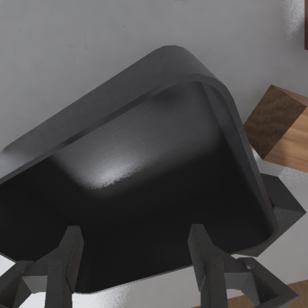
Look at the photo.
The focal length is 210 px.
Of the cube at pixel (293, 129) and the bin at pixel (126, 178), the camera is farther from the bin.
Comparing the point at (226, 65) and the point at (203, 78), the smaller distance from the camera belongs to the point at (203, 78).
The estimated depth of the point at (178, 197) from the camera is 24.1 centimeters.
